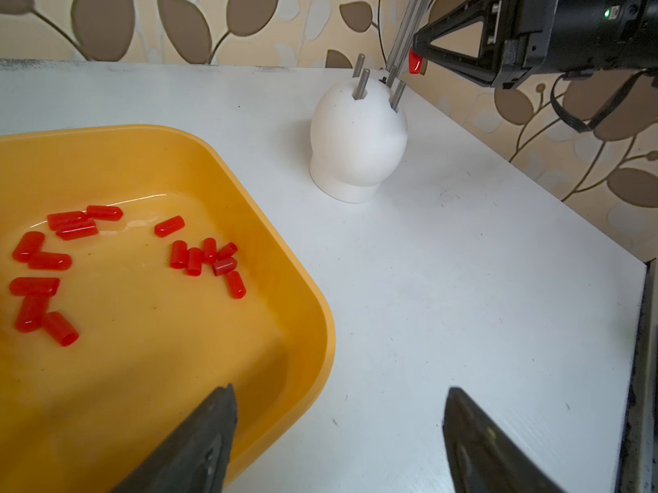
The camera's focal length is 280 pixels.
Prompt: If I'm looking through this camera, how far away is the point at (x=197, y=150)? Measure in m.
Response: approx. 0.249 metres

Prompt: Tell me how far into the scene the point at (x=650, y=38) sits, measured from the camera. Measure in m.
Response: approx. 0.194 metres

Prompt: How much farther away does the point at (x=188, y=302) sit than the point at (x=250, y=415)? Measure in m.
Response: approx. 0.035 metres

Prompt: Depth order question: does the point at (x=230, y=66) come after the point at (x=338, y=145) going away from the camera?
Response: yep

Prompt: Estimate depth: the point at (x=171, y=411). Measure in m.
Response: approx. 0.177 metres

